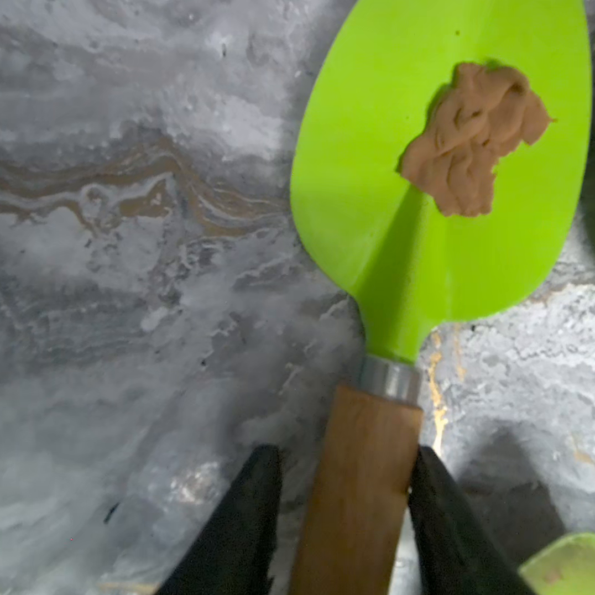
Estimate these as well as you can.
the green hand trowel located at (453, 5) left or right of hand: right
the green hand trowel located at (453, 5) above/below tool axis (wrist cam) (centimeters): 9.9 up
the green hand trowel located at (453, 5) ahead of fingertips along the gripper's pointing direction (centimeters): 4.2
